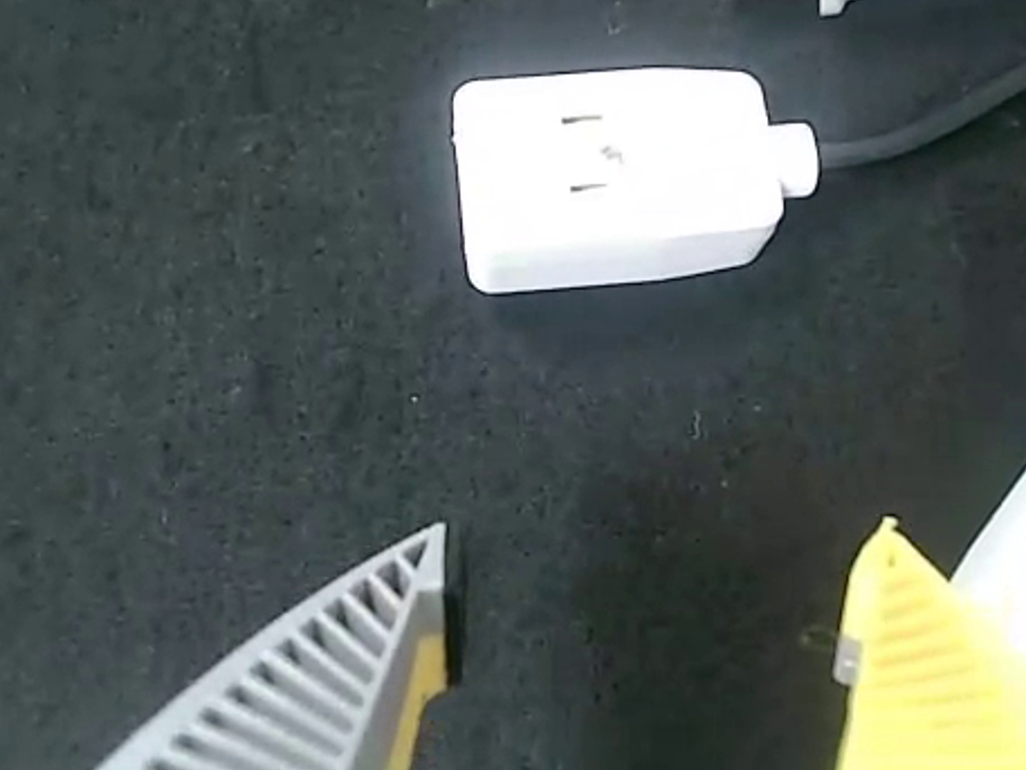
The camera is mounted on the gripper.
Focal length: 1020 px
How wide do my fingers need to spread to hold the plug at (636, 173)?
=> 3.3 centimetres
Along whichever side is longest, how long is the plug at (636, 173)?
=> 5.6 centimetres
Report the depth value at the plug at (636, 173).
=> 15.5 centimetres
